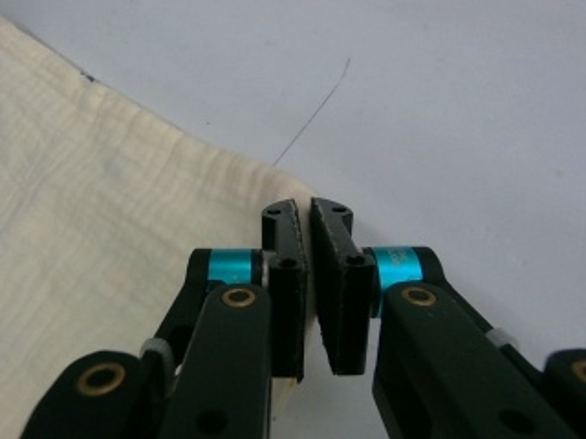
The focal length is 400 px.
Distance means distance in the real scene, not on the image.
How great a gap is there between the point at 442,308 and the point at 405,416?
0.74 inches

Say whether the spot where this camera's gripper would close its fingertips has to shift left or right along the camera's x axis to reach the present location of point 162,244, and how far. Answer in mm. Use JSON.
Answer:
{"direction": "left", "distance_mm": 49}

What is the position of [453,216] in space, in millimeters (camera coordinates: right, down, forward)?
(51, -1, 133)

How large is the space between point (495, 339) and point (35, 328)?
5.91 inches

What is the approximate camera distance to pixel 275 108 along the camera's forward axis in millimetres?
167

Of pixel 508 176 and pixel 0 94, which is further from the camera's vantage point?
pixel 0 94

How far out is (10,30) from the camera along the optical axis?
235 mm

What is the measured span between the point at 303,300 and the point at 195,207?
0.083 meters

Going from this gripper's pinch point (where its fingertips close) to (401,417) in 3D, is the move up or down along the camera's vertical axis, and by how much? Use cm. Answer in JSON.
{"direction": "down", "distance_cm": 2.7}

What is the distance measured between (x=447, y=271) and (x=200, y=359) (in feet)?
0.306

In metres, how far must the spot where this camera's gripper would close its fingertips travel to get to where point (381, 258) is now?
0.035

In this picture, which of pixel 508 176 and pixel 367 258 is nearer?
pixel 367 258

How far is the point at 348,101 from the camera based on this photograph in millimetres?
162

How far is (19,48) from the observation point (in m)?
0.225

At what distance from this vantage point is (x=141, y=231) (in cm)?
15.2

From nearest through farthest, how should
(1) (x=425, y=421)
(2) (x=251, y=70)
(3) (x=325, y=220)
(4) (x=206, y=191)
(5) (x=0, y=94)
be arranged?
(1) (x=425, y=421) → (3) (x=325, y=220) → (4) (x=206, y=191) → (2) (x=251, y=70) → (5) (x=0, y=94)

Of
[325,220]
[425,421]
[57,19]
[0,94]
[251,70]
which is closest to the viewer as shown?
[425,421]

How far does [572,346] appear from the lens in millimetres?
112

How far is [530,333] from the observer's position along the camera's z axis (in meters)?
0.114

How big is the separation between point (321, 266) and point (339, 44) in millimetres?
122

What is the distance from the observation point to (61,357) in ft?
0.440

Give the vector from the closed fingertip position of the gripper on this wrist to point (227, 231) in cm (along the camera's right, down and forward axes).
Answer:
(-2.2, -0.2, 2.3)

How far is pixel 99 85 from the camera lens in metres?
0.196

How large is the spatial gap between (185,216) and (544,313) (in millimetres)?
119

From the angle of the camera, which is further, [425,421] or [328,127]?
[328,127]

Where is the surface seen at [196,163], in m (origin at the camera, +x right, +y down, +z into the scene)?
(-0.040, -0.023, 0.161)

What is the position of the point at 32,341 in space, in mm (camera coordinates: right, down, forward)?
(-96, 45, 139)
